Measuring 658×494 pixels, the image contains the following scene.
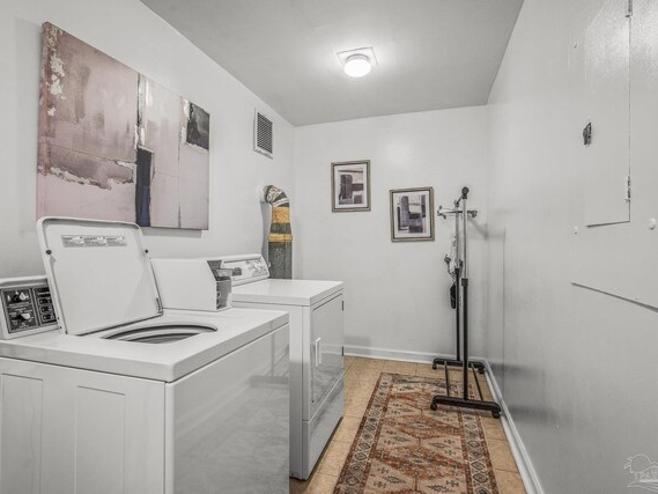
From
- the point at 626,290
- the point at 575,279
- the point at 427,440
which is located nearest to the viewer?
the point at 626,290

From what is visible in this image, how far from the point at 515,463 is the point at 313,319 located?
1365mm

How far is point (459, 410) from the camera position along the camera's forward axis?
2.64m

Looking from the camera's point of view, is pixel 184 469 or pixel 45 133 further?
pixel 45 133

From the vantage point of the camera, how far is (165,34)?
2.09m

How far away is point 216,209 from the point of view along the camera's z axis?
2.56 meters

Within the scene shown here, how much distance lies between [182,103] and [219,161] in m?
0.50

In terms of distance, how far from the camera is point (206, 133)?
7.80ft

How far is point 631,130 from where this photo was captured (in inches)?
35.3

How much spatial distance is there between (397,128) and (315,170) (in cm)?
96

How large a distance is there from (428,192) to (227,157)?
6.51 ft

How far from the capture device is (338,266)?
3.91 metres

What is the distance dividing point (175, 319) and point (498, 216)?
2374 mm

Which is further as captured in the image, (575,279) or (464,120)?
(464,120)

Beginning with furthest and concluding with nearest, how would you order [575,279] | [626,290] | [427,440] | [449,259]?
[449,259] > [427,440] > [575,279] > [626,290]

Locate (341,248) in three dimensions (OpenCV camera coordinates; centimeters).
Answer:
(13, 1, 389)

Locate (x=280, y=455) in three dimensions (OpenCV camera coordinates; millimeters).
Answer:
(-198, 846, 1462)

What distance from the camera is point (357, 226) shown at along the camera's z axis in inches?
151

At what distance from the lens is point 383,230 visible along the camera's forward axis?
375cm

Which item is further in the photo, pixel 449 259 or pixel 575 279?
pixel 449 259

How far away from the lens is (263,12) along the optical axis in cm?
202

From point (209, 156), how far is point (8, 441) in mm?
1860

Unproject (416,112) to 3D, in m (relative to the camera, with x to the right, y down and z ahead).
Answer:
(0.88, -1.35, 3.65)
